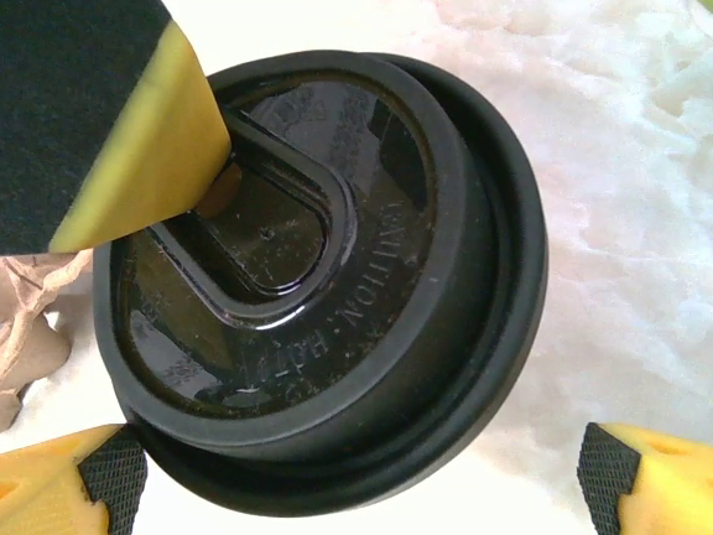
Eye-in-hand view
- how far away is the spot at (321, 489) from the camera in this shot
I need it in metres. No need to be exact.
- 0.09 m
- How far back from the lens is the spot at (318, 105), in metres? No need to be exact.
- 0.09 m
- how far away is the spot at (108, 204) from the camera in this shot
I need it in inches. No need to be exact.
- 3 in
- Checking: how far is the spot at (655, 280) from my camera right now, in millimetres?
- 165 mm
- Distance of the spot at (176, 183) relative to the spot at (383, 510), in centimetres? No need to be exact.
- 14 cm
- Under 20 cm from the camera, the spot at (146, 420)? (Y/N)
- Y
